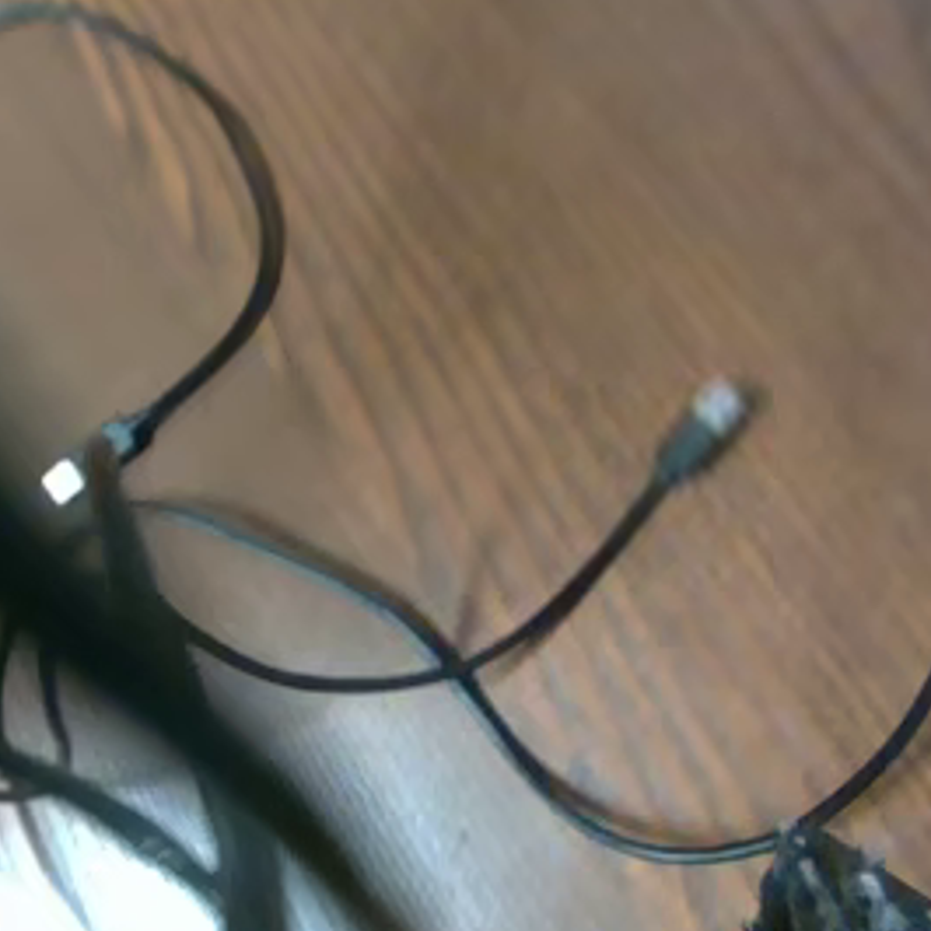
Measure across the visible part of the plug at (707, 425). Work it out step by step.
Actual size ≈ 3.7 cm
Edges: (666, 485), (734, 387)
Apparent size = √((734 − 666)² + (485 − 387)²) = 119 px
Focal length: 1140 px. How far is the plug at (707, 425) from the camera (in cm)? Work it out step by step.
Depth = focal length × actual size ÷ apparent size = 1140 × 3.7 ÷ 119 = 35.4 cm
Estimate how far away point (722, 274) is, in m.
0.365
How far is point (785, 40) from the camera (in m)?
0.375
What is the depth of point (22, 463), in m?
0.443
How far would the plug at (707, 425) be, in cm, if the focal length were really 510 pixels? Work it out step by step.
Depth = focal length × actual size ÷ apparent size = 510 × 3.7 ÷ 119 = 15.9 cm
